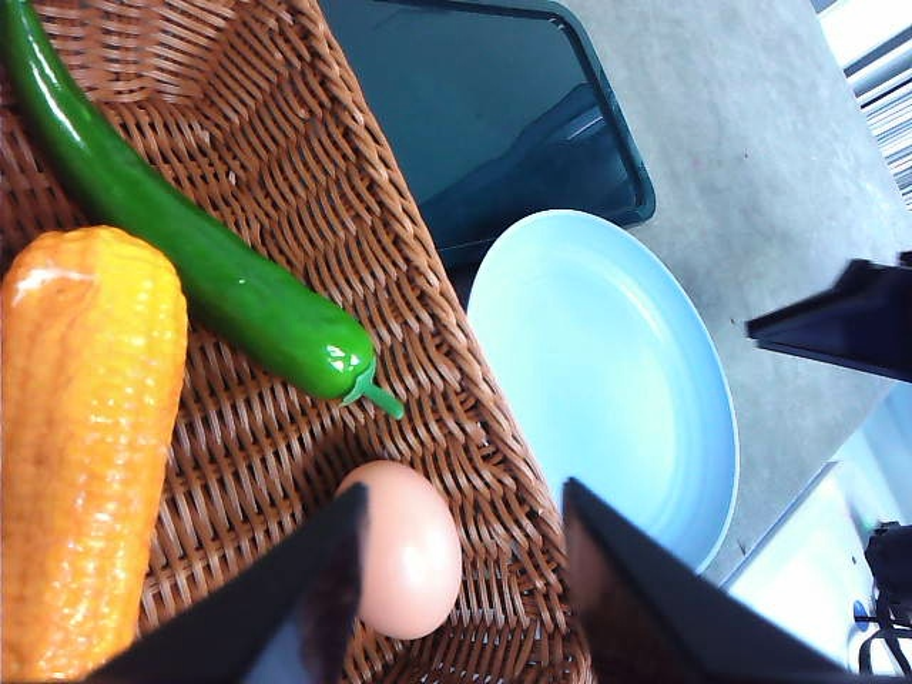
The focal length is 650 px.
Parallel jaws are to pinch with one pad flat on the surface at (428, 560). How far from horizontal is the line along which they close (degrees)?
86 deg
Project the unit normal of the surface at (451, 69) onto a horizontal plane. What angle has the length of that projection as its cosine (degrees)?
89 deg
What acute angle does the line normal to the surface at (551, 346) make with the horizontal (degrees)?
90 deg
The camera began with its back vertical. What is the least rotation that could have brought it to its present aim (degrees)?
50 deg
